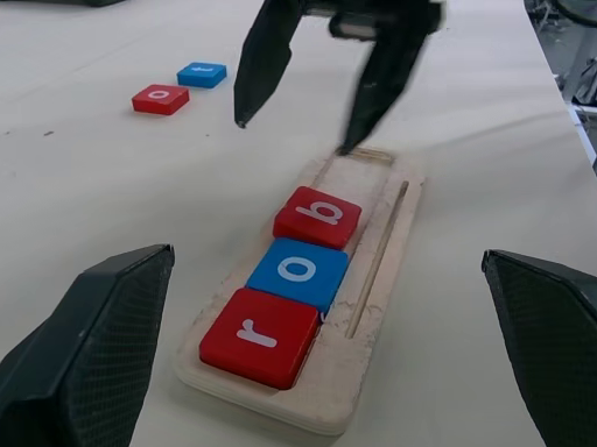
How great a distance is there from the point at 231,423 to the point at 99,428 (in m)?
0.09

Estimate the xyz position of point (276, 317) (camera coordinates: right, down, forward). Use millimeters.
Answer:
(-8, 35, 171)

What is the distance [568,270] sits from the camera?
0.263 ft

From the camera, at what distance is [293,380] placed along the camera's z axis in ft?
0.51

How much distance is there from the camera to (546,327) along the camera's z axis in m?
0.08

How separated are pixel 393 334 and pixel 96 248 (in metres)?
0.14

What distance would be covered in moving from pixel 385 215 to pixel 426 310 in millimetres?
63

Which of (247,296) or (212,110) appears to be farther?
(212,110)

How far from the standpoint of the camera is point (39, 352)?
0.198 ft

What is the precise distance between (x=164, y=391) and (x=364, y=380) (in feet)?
0.23

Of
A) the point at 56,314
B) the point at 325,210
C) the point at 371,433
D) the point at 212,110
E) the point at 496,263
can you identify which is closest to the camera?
the point at 56,314

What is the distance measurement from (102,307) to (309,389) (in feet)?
0.34

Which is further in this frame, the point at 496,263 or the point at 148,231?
the point at 148,231

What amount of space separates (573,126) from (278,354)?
0.991 ft

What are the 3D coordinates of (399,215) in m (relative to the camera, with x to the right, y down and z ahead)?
(0.052, -0.004, 0.239)

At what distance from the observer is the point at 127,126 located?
1.091 feet

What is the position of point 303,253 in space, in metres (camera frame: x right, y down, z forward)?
(0.002, 0.013, 0.202)

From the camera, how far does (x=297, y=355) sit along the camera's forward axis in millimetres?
159

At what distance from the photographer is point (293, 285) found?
0.607 feet

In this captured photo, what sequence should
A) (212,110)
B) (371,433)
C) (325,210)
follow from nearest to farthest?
(371,433)
(325,210)
(212,110)

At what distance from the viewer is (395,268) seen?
0.21m

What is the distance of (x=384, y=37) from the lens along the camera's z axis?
218 millimetres
